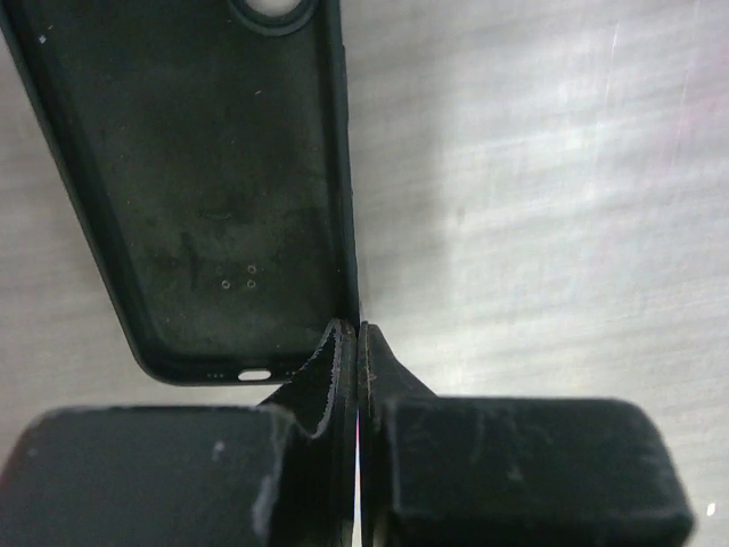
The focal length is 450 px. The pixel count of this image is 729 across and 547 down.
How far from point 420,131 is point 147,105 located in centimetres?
7.1

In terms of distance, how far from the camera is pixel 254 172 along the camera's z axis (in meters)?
0.12

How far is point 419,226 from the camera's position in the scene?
0.453ft

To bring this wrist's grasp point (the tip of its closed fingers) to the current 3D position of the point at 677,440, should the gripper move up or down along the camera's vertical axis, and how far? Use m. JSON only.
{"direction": "down", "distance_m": 0.054}

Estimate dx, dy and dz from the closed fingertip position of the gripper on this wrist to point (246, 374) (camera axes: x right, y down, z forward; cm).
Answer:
(-3.8, 1.6, 0.7)

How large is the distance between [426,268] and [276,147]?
0.06 m

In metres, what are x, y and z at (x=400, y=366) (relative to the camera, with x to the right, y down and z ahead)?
(0.008, 0.020, 0.100)

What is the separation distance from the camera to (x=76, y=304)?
0.512ft

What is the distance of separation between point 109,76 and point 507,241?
11.8 centimetres

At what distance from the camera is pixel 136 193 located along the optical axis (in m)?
0.12

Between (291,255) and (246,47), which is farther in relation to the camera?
(291,255)

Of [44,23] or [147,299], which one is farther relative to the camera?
[147,299]

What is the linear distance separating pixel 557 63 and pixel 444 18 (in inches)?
1.22

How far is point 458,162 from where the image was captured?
0.13 metres

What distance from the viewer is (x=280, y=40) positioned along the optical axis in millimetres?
108

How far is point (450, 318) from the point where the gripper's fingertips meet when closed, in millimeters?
35

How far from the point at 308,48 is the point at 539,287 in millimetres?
103

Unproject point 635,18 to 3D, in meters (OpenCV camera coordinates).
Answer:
(0.065, -0.062, 0.107)

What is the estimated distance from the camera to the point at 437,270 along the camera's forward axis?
0.15m

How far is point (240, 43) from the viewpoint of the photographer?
10.7 cm

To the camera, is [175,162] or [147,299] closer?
[175,162]

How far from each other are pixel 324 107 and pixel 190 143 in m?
0.04

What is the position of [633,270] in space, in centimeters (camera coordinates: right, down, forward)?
(8.9, -0.2, 14.6)

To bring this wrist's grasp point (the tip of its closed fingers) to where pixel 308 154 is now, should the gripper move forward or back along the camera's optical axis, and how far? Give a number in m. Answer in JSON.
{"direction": "back", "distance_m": 0.028}

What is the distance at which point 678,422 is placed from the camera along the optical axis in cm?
18.8
